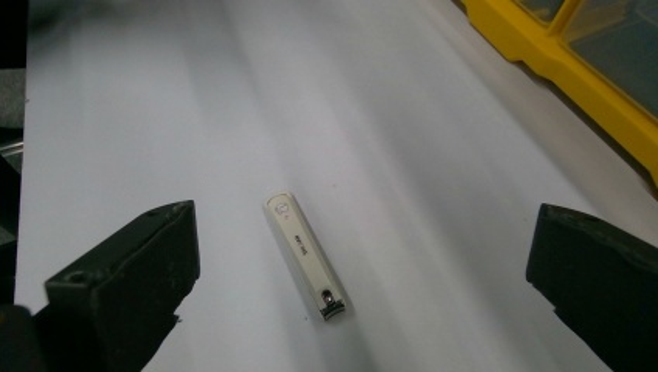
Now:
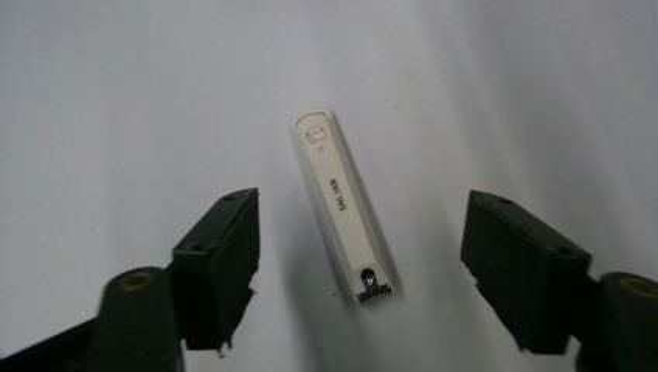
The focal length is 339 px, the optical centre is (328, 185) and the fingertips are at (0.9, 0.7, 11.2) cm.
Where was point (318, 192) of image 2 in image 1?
[287, 246]
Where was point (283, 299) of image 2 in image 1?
[270, 330]
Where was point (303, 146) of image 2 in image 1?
[274, 216]
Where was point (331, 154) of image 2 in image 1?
[293, 219]
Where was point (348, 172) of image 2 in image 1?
[306, 230]
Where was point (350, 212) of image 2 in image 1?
[310, 254]
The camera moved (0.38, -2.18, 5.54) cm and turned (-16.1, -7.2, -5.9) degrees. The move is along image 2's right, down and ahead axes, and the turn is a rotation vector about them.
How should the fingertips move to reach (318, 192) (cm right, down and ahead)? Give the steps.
In image 1: (287, 246)
Lens distortion: small
Without the rotation = (287, 246) rotated by (16.1, 7.2, 5.9) degrees = (329, 148)
Shift in y = 148 − 192 = -44 px
Pixels from centre = 148 − 185 = -37 px
Depth = (focal length × move down − pixels from centre × move ahead) ÷ shift = (339 × (-2.18) − (-37) × 5.54) ÷ (-44) = (-739.02 − (-204.98)) ÷ (-44) = -534.04 ÷ (-44) = 12.1 cm
Right of the camera = (x − centre x) × depth ÷ focal length = (318 − 328) × 12.1 ÷ 339 = -0.4 cm
Down from the camera = (y − centre y) × depth ÷ focal length = (192 − 185) × 12.1 ÷ 339 = 0.2 cm
From the fingertips = (right, down, depth) − fingertips = (-0.4, 0.2, 12.1) − (0.9, 0.7, 11.2) = (-1.3, -0.5, 0.9) cm
Between the fingers? maybe
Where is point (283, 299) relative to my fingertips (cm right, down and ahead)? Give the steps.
In image 1: (270, 330)
Lens distortion: small
Without the rotation = (270, 330) rotated by (16.1, 7.2, 5.9) degrees = (307, 222)
Shift in y = 222 − 299 = -77 px
Pixels from centre = 222 − 185 = 37 px
Depth = (focal length × move down − pixels from centre × move ahead) ÷ shift = (339 × (-2.18) − 37 × 5.54) ÷ (-77) = (-739.02 − 204.98) ÷ (-77) = -944 ÷ (-77) = 12.3 cm
Right of the camera = (x − centre x) × depth ÷ focal length = (283 − 328) × 12.3 ÷ 339 = -1.6 cm
Down from the camera = (y − centre y) × depth ÷ focal length = (299 − 185) × 12.3 ÷ 339 = 4.1 cm
From the fingertips = (right, down, depth) − fingertips = (-1.6, 4.1, 12.3) − (0.9, 0.7, 11.2) = (-2.5, 3.4, 1.1) cm
Between the fingers? no
